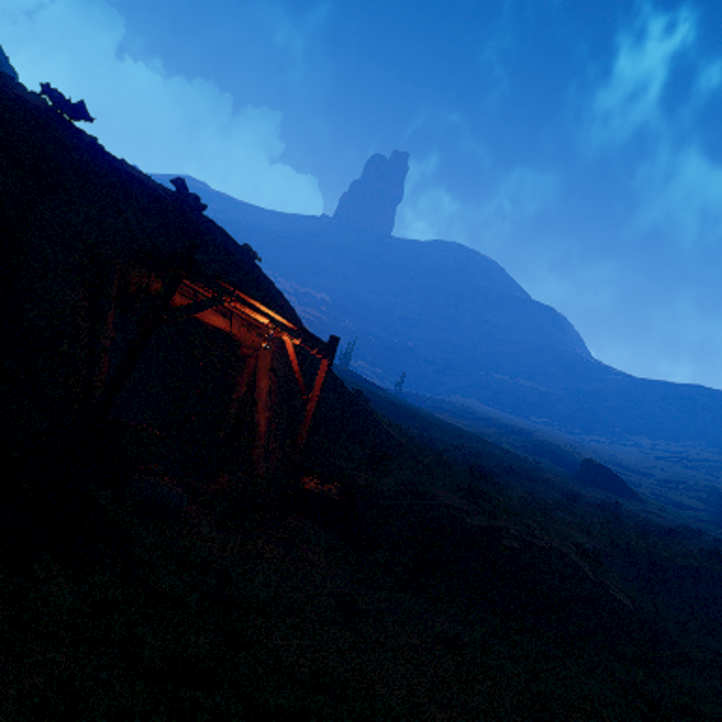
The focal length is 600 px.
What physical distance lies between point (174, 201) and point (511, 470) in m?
28.2

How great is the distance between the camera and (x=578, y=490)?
40.5m

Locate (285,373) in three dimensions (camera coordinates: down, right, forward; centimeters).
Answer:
(42, -227, 1826)

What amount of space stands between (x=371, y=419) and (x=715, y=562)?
17806 mm

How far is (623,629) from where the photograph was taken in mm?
13639

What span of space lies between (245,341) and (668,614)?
16.9m

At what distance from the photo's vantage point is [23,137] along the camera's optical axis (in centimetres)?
1341

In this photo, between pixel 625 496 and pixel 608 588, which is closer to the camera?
pixel 608 588

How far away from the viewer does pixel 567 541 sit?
19167mm

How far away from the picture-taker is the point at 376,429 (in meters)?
21.3

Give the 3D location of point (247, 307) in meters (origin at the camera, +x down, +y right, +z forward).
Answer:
(-1.11, -2.43, 13.23)

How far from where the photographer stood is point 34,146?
1350cm

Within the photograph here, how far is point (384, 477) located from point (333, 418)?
3234mm

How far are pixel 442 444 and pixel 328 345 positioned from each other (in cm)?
2596

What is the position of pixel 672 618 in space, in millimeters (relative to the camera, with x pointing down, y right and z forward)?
(8895, 10739, 19440)

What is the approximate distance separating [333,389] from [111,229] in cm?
884

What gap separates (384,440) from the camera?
20.8 metres

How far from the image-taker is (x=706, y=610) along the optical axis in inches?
831

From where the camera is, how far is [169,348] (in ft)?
62.2
